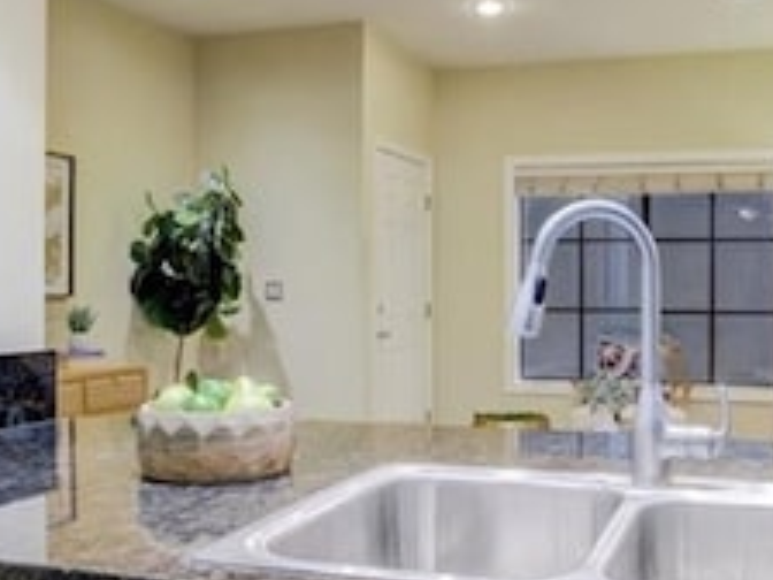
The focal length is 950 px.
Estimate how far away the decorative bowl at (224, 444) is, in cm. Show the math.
Opposite edges: (136, 445), (295, 444)
Actual span ≈ 23.5 cm
Span in the image = √((295 − 136)² + (445 − 444)²) = 159 px
Depth = focal length × actual span / span in the image = 950 × 23.5 / 159 = 140.4 cm
